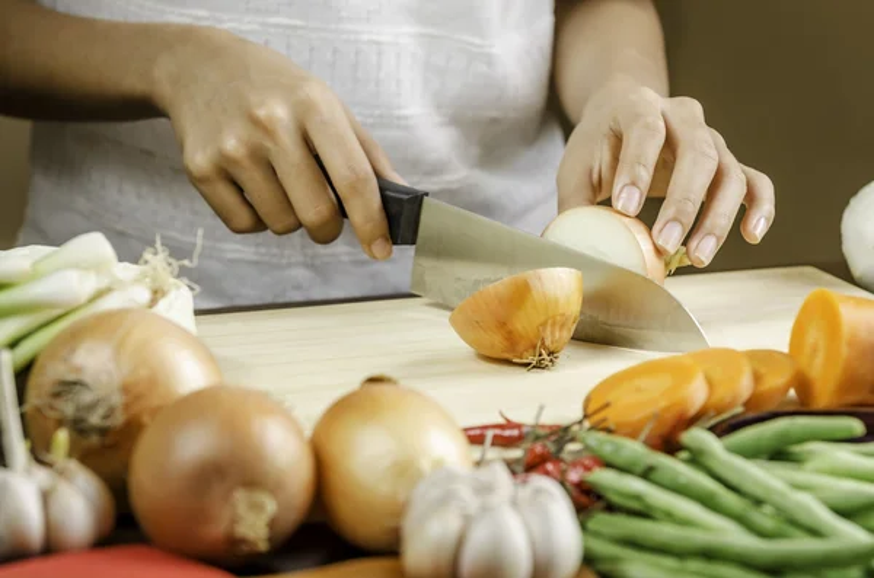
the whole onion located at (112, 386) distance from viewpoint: 69.6 cm.
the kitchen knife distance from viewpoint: 95.7 cm.
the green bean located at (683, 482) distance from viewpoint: 68.5 cm.
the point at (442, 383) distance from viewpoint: 88.5 cm.
